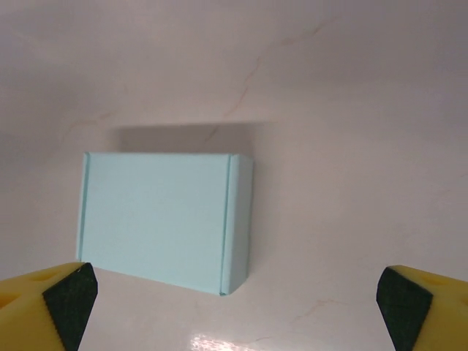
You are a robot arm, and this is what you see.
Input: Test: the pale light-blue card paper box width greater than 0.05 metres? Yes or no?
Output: yes
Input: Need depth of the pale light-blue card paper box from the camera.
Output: 0.227 metres
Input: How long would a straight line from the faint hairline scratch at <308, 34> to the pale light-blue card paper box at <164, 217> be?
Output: 0.190 metres
